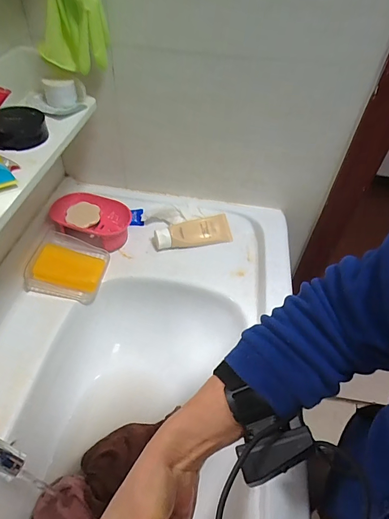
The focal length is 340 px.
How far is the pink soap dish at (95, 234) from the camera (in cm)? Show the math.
Opposite edges: (52, 204), (127, 238)
Real span ≈ 16.0 cm
Span in the image = sqrt((127 - 52)^2 + (238 - 204)^2) = 82 px
Depth = focal length * real span / span in the image = 340 * 16.0 / 82 = 66.3 cm
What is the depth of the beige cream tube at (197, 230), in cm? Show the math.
Opposite edges: (152, 240), (229, 227)
Real span ≈ 15.6 cm
Span in the image = sqrt((229 - 152)^2 + (240 - 227)^2) = 78 px
Depth = focal length * real span / span in the image = 340 * 15.6 / 78 = 68.0 cm
